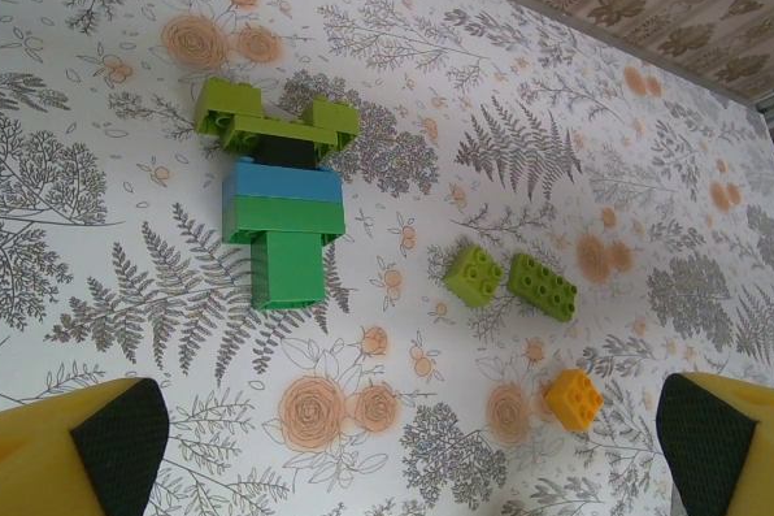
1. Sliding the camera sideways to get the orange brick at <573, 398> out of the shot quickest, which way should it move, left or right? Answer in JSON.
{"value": "left"}
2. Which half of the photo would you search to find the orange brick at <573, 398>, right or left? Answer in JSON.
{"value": "right"}
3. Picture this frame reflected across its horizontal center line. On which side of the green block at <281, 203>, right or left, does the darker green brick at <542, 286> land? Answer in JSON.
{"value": "right"}
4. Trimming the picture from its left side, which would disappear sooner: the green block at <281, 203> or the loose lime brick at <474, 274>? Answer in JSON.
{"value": "the green block"}
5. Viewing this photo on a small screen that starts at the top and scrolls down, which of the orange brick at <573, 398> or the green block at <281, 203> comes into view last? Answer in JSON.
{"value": "the orange brick"}
